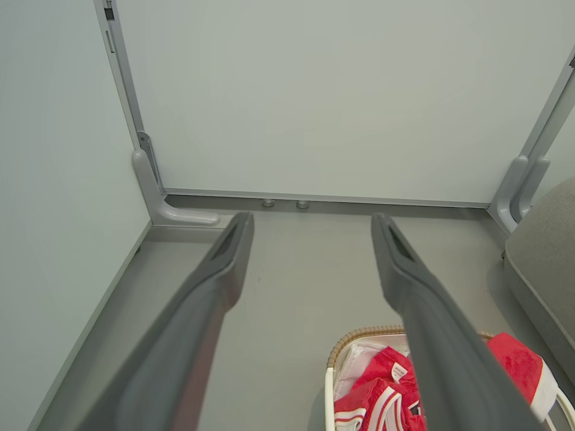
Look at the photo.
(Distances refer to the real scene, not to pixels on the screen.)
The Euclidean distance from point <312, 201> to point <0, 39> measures 0.74m.
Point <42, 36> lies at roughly 0.38m from the camera.
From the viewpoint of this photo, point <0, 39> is 0.32m away.
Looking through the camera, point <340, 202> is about 0.94m away.
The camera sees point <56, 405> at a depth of 0.47m.
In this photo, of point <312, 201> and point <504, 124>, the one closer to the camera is point <504, 124>.
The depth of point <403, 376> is 0.41m.
